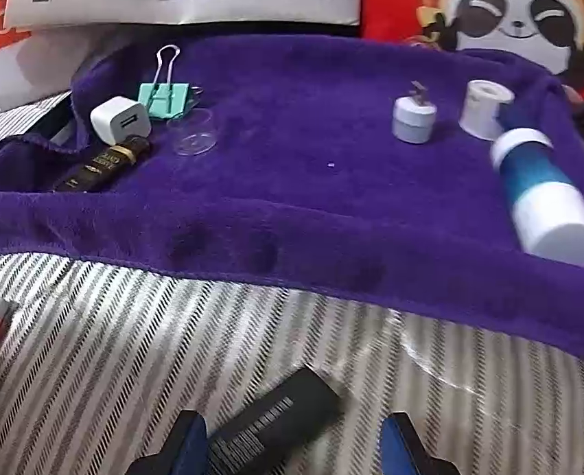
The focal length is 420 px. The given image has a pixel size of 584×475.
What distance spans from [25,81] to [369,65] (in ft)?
1.03

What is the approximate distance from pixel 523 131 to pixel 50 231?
9.46 inches

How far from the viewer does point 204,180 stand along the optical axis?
0.720ft

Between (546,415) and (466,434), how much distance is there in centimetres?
3.4

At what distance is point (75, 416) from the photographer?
133 millimetres

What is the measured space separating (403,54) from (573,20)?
5.36 inches

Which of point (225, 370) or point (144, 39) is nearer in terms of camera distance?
point (225, 370)

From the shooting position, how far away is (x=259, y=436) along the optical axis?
0.12 m

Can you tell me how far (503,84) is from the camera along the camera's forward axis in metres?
0.26

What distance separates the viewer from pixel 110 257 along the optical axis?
180 millimetres

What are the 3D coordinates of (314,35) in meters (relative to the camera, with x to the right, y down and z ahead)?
(0.017, -0.154, 0.294)

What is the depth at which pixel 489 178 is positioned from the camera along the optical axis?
0.22 meters

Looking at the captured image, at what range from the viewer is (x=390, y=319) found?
159 millimetres

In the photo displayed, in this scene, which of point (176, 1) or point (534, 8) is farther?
point (176, 1)

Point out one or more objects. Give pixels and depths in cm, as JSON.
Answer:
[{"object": "black box", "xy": [267, 438], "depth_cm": 11.8}]

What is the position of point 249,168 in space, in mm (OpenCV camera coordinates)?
(-23, -37, 225)

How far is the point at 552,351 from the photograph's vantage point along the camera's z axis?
14.3 cm
